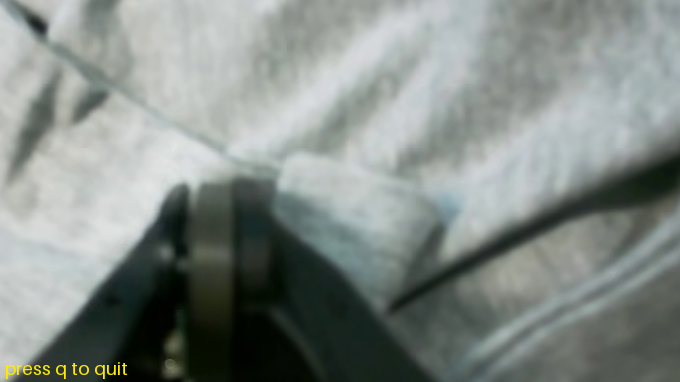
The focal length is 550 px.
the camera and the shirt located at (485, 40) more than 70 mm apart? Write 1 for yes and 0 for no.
1
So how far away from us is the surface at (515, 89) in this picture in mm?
129 mm
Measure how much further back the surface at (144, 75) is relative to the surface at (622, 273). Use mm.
24 mm
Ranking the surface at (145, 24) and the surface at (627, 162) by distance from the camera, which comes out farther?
the surface at (145, 24)
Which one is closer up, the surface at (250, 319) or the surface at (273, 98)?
the surface at (250, 319)
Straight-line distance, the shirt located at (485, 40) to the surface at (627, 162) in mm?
36 mm
